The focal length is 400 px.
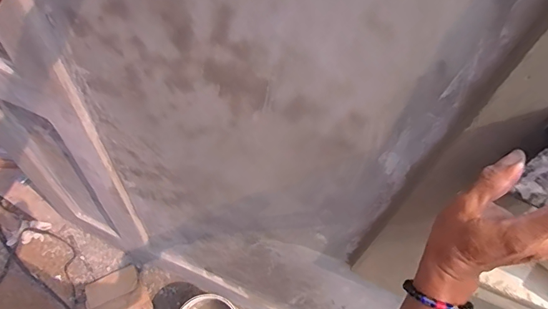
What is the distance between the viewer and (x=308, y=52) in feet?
1.210

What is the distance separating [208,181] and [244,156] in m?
0.131

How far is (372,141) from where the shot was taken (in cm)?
42.8

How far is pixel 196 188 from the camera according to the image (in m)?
0.689

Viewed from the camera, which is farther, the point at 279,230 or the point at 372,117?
the point at 279,230

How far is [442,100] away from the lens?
1.171 feet

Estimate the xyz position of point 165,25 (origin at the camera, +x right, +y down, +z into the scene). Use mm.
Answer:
(-114, -134, 415)

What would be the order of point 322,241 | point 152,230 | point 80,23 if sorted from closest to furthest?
point 80,23, point 322,241, point 152,230

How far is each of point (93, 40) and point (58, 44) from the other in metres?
0.064

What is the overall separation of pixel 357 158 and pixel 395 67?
13.9cm

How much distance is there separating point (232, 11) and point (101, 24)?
179 mm

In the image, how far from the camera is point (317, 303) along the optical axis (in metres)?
0.906

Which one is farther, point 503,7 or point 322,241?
point 322,241

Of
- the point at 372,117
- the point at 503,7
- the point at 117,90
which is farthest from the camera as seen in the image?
the point at 117,90

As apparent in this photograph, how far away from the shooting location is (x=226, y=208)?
70.6cm

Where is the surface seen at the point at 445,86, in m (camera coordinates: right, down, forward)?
(0.142, -0.056, 0.344)

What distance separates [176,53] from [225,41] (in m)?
0.073

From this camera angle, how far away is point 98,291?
1134 mm

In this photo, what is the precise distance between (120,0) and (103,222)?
33.40 inches

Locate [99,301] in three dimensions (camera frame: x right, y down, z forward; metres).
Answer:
(-0.515, 0.432, 1.122)

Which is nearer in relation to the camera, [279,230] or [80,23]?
[80,23]

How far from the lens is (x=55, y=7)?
0.460 m

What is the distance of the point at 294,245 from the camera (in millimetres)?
722
